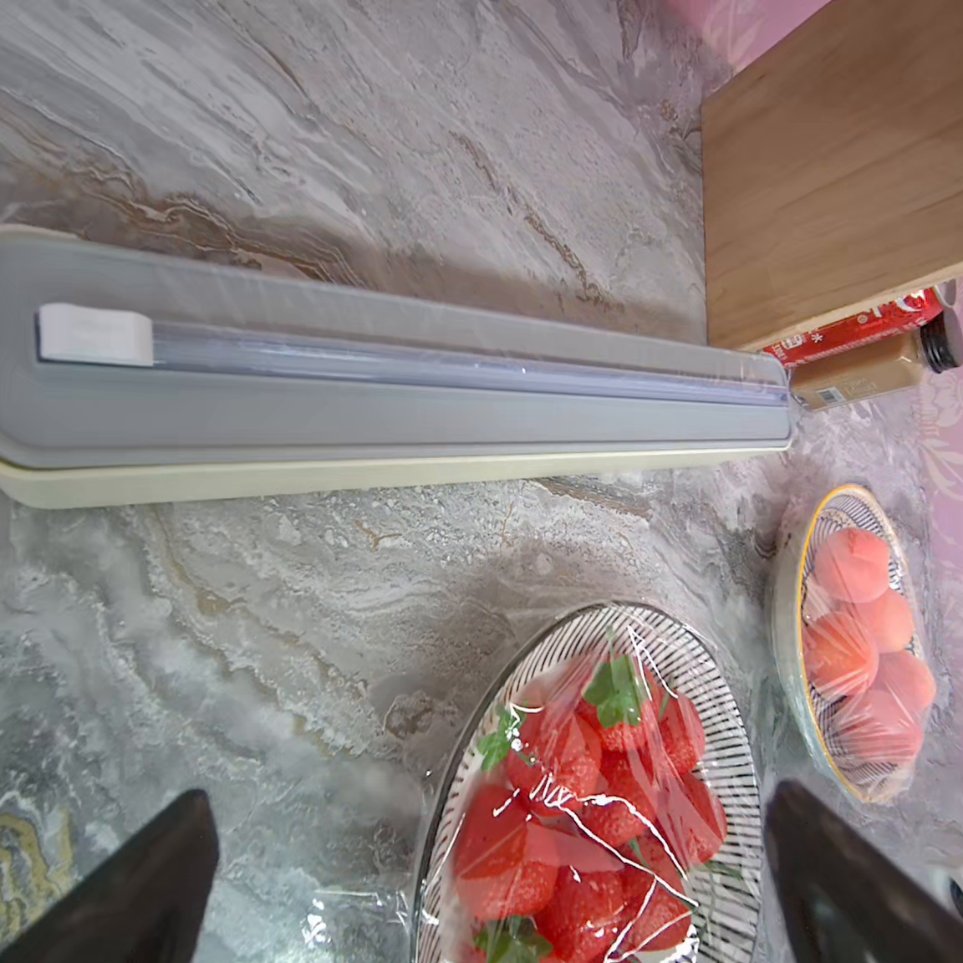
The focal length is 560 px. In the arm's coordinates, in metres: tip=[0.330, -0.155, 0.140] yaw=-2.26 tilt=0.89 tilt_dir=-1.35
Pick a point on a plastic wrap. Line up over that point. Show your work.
Plastic wrap: pixel (592, 854)
Going straight down, the gripper lands at: (269, 709)
Offset right in the picture ≈ 0.113 m
Offset up in the picture ≈ -0.056 m
Picture right, in the arm's axes = (cos(yaw), sin(yaw)) = (cos(-2.26), sin(-2.26)) = (-0.636, -0.772)
Picture up, in the arm's axes = (-sin(yaw), cos(yaw)) = (0.772, -0.636)
Move = offset right × picture right + offset up × picture up = 0.113 × (-0.636, -0.772) + (-0.056) × (0.772, -0.636) = (-0.115, -0.052) m
Goal = tip + move = (0.330, -0.155) + (-0.115, -0.052) = (0.215, -0.207) m
Length of the move = √((-0.115)² + (-0.052)²) = 0.126 m
Lined up to begin with (within 0.02 m)? 0.126 ≥ 0.02, so no
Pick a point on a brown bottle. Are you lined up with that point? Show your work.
Brown bottle: pixel (893, 364)
Going straight down, the gripper lands at: (269, 709)
Offset right in the picture ≈ 0.393 m
Offset up in the picture ≈ 0.193 m
Picture right, in the arm's axes = (cos(yaw), sin(yaw)) = (cos(-2.26), sin(-2.26)) = (-0.636, -0.772)
Picture up, in the arm's axes = (-sin(yaw), cos(yaw)) = (0.772, -0.636)
Move = offset right × picture right + offset up × picture up = 0.393 × (-0.636, -0.772) + 0.193 × (0.772, -0.636) = (-0.101, -0.426) m
Goal = tip + move = (0.330, -0.155) + (-0.101, -0.426) = (0.229, -0.581) m
Length of the move = √((-0.101)² + (-0.426)²) = 0.438 m
Lined up (within 0.02 m)? 0.438 ≥ 0.02, so no
